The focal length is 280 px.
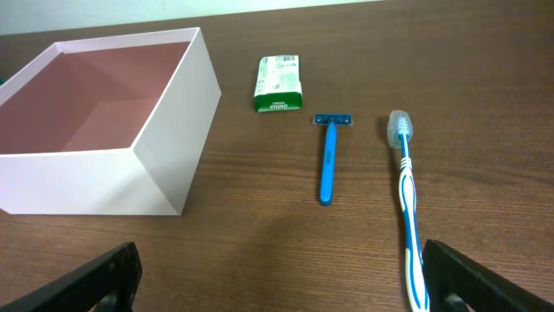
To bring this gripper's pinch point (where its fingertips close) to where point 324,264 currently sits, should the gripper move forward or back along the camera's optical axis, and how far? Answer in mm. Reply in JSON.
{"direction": "forward", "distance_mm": 121}

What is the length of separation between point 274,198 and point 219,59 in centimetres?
28.8

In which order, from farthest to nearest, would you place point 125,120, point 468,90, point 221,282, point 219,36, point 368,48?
1. point 219,36
2. point 368,48
3. point 125,120
4. point 468,90
5. point 221,282

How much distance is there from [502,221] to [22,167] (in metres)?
0.387

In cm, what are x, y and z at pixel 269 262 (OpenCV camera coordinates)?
(-0.4, 8.5, 22.3)

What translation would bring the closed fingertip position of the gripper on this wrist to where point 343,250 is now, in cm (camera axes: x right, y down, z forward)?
(5.4, 4.1, 12.7)

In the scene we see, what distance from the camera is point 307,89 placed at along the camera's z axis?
1.207ft

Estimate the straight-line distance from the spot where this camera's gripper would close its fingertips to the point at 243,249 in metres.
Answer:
0.148

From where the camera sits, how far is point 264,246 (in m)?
0.232

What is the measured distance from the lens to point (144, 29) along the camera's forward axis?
0.588m

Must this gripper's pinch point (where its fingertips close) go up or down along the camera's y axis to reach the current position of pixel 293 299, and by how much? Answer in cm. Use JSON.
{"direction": "down", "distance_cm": 7.0}

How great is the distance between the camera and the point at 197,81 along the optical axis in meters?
0.305

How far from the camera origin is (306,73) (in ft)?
1.295

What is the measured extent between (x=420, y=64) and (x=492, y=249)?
0.255 m

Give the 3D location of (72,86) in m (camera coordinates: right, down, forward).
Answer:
(-0.267, -0.091, 0.367)

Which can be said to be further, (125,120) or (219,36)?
(219,36)

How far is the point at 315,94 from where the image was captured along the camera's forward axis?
359 millimetres

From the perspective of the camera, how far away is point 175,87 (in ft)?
0.846

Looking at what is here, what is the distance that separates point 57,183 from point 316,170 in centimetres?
23.2

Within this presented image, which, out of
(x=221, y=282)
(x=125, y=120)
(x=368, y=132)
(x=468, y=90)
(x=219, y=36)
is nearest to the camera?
(x=221, y=282)

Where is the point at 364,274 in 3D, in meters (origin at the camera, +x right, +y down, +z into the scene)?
(0.067, 0.088, 0.207)

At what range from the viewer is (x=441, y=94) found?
32.9 centimetres

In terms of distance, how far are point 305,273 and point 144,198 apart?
0.490 ft

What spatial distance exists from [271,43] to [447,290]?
1.488 ft

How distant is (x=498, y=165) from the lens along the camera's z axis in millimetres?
254

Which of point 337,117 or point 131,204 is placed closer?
point 131,204

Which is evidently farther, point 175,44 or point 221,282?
point 175,44
